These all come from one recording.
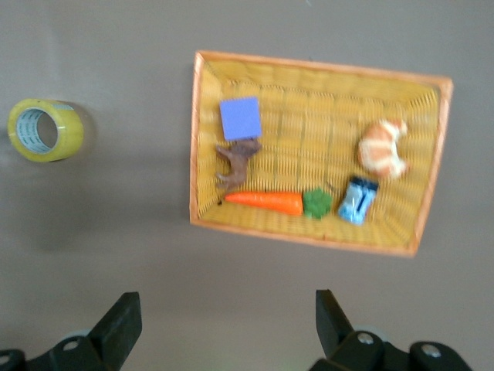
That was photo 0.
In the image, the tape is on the left.
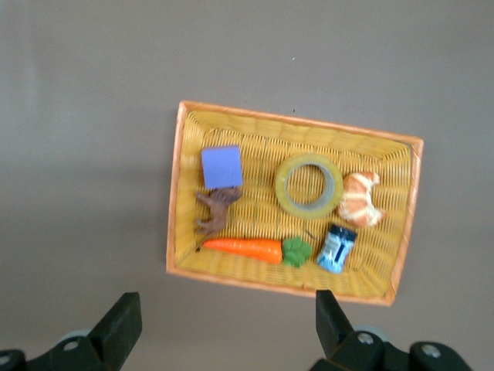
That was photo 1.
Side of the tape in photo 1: right.
